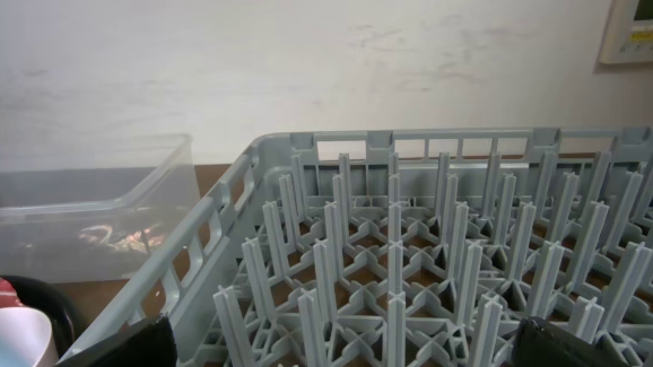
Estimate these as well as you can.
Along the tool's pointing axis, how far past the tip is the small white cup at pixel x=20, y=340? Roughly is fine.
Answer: 13 cm.
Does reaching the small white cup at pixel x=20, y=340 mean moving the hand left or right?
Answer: Left.
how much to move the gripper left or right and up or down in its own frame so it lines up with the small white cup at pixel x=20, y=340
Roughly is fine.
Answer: 24 cm left; 13 cm down.
